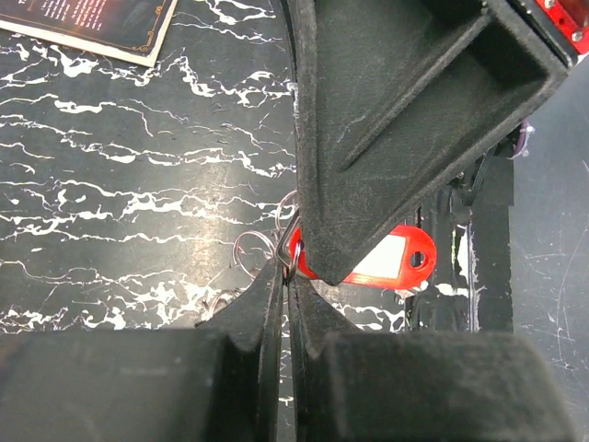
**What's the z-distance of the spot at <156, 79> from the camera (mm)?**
Roughly 436 mm from the viewpoint.

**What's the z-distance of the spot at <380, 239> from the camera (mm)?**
Roughly 106 mm from the viewpoint.

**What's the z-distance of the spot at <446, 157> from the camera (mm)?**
Roughly 98 mm from the viewpoint.

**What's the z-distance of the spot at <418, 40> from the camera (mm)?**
Roughly 91 mm from the viewpoint.

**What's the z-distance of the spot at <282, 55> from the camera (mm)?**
Roughly 463 mm from the viewpoint.

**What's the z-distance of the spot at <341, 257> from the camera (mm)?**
Roughly 108 mm from the viewpoint.

